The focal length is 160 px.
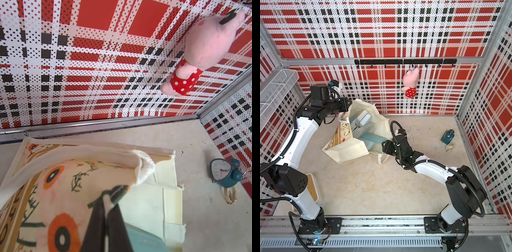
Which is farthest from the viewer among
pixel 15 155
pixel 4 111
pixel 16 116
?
pixel 16 116

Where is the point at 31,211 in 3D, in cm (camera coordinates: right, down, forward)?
(-8.8, 7.4, 13.6)

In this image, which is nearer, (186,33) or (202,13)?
(202,13)

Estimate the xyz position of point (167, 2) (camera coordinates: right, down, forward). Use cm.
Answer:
(8.1, -23.3, 32.3)

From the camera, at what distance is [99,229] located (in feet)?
0.231

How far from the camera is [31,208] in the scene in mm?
136

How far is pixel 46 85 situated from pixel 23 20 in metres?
0.156

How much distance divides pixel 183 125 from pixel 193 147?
0.347 feet

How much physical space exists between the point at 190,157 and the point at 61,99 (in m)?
0.534

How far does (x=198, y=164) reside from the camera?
668mm

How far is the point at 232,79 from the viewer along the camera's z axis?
72.5 cm

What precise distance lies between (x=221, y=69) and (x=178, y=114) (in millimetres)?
248

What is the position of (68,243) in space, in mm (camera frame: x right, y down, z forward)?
(-40, 75, 104)

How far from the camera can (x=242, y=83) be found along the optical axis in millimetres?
724

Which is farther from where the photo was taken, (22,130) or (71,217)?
(22,130)

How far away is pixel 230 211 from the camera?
2.023 ft

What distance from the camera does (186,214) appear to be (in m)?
0.531

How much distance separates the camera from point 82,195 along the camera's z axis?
0.385ft

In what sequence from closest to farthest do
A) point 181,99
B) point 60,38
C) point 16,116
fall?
point 60,38 < point 16,116 < point 181,99

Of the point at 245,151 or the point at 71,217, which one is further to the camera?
the point at 245,151

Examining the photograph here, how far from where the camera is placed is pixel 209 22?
0.338 metres

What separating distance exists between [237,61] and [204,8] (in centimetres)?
34.5

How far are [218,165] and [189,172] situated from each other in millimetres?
119
